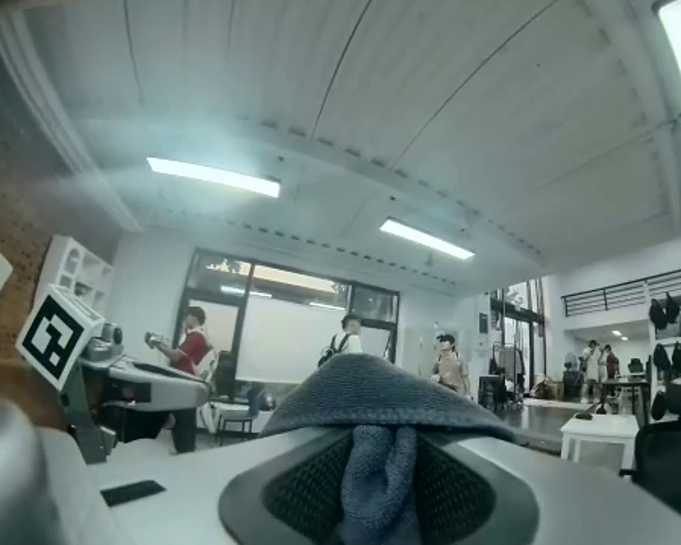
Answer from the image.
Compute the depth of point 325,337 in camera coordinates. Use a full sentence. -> Point 325,337 sits 3.809 m from the camera.
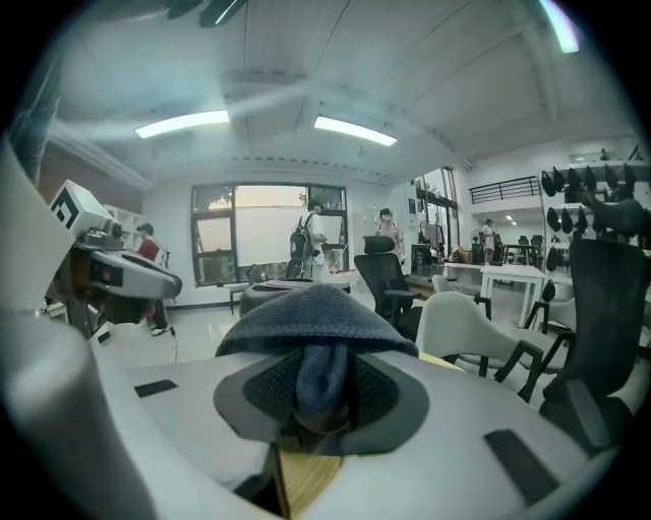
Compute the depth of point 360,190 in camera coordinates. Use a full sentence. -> Point 360,190 sits 3.756 m from the camera.
